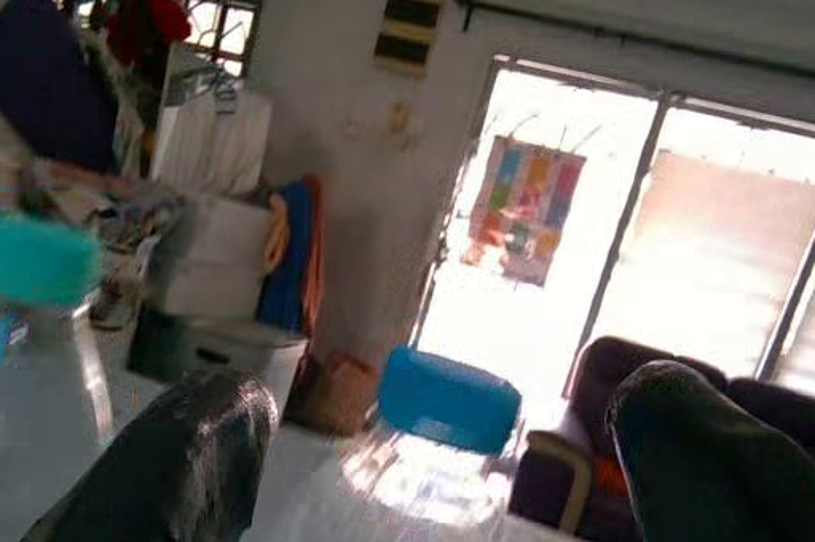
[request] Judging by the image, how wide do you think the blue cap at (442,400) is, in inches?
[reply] 0.7 inches
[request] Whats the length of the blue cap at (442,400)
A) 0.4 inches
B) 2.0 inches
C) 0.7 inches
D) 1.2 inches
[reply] D) 1.2 inches
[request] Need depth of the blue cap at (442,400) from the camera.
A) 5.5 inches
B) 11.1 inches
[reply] A) 5.5 inches
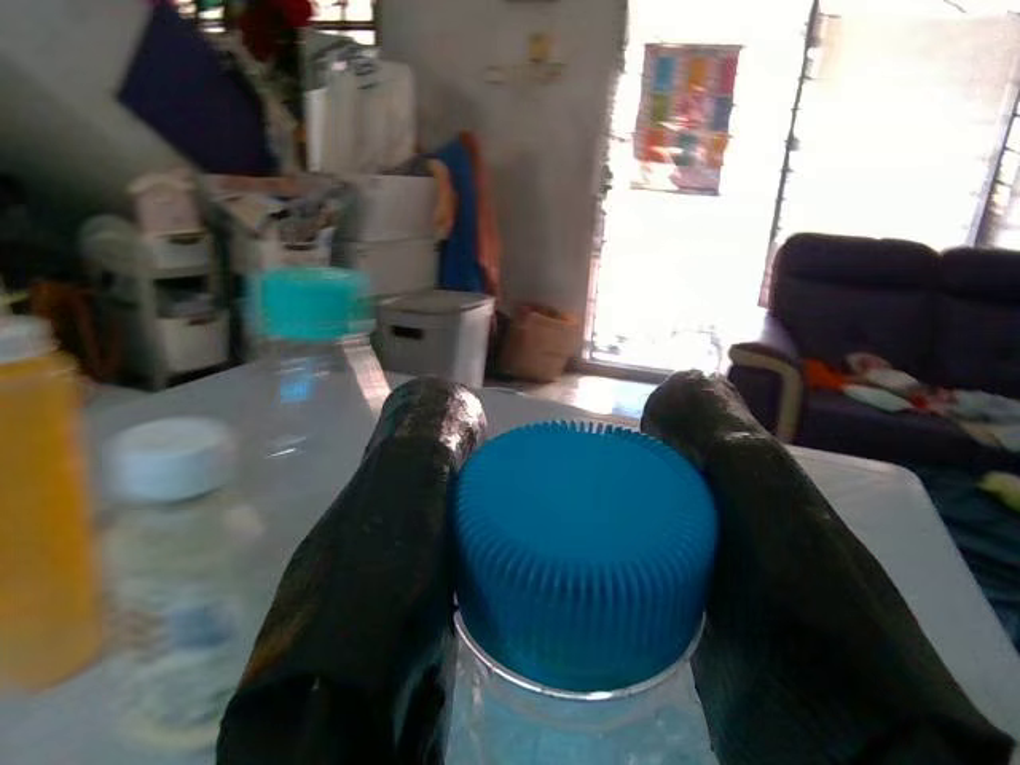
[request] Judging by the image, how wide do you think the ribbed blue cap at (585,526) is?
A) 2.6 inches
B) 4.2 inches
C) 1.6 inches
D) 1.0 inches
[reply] D) 1.0 inches
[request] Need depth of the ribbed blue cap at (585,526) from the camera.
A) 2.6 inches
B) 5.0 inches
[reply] A) 2.6 inches
